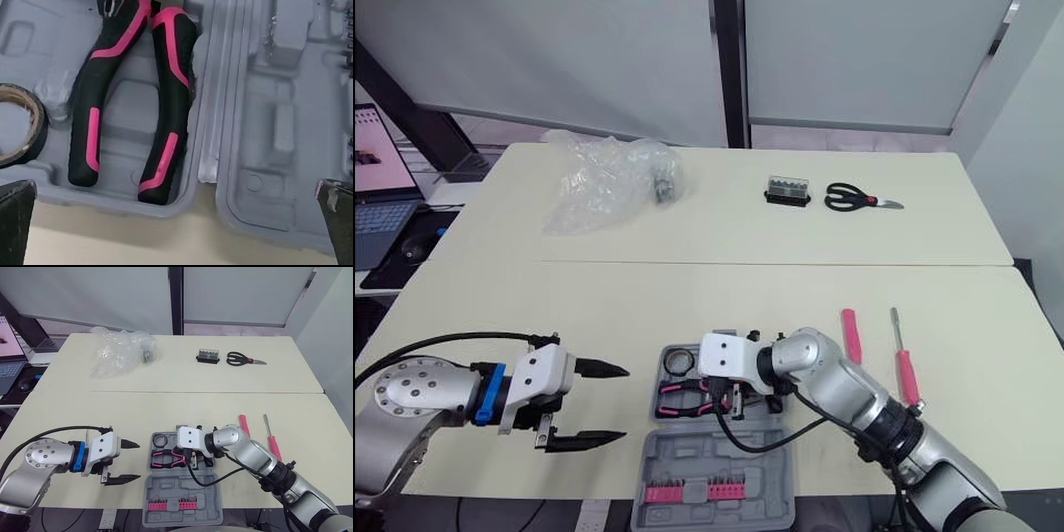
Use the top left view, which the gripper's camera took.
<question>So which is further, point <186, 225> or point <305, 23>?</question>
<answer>point <305, 23></answer>
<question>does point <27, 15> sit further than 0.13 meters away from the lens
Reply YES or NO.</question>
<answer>YES</answer>
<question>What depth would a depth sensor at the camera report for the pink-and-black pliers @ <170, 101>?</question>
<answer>0.184 meters</answer>
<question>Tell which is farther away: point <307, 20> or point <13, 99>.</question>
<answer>point <307, 20></answer>
